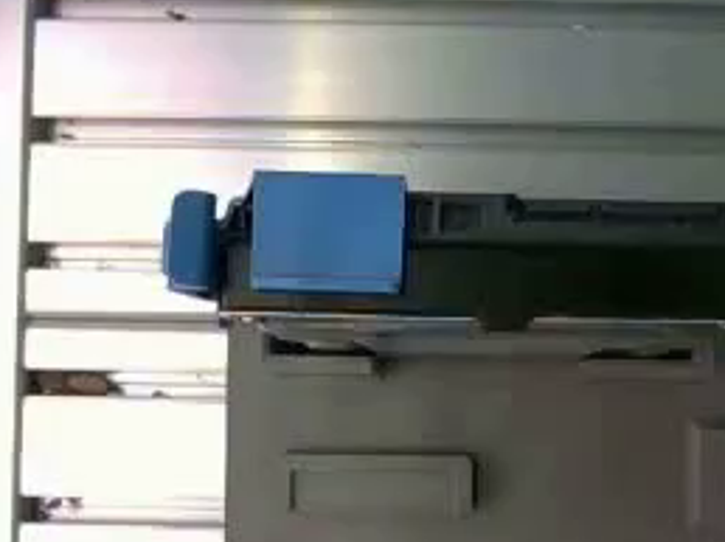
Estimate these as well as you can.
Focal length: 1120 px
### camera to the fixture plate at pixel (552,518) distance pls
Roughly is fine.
Looks like 0.33 meters.

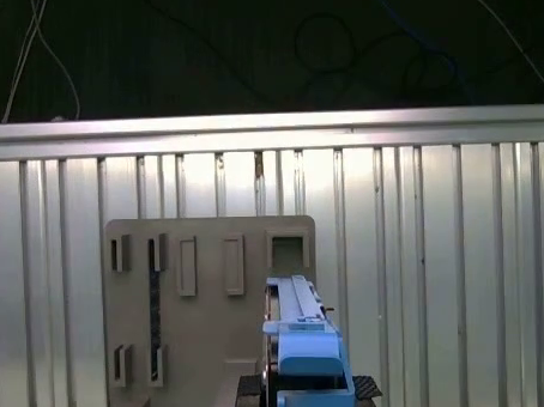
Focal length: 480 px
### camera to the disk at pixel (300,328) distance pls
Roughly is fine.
Looks like 0.15 meters.

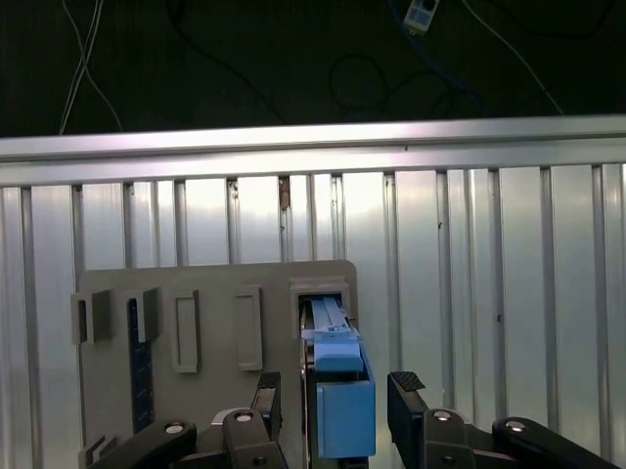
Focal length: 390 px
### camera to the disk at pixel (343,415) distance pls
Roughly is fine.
Looks like 0.13 meters.

